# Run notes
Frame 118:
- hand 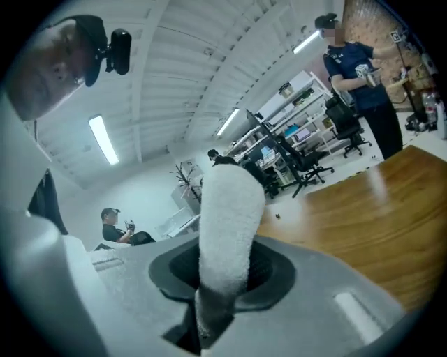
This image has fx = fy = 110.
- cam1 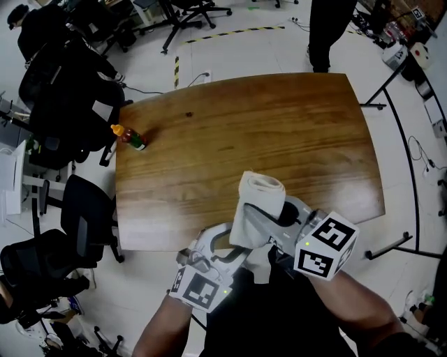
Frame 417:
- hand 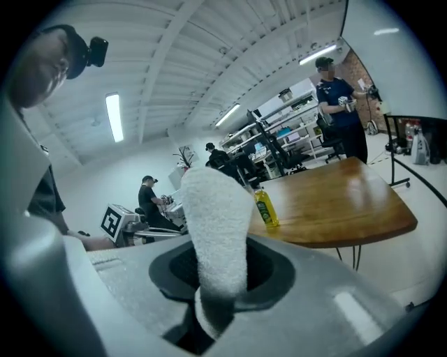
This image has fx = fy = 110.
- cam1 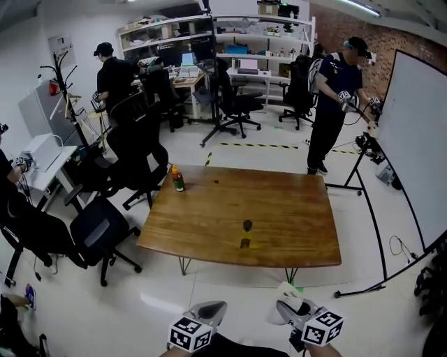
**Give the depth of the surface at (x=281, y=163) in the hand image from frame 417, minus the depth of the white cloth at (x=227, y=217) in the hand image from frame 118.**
2.20 m

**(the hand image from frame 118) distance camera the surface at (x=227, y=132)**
4.15 m

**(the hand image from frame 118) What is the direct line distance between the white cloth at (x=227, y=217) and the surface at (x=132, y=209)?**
2.94 m

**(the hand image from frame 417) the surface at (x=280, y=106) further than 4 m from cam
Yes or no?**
no

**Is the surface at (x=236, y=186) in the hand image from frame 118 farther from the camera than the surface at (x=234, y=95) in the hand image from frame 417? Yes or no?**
no

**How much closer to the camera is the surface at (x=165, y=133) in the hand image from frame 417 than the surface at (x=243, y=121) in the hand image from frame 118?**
0.85 m

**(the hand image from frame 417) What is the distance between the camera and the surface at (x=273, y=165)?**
3.13 m

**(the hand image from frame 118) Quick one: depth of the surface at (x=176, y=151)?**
3.04 m

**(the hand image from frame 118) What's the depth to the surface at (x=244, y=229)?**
0.08 m

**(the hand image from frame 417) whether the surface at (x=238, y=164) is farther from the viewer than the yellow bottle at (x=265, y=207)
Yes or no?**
yes

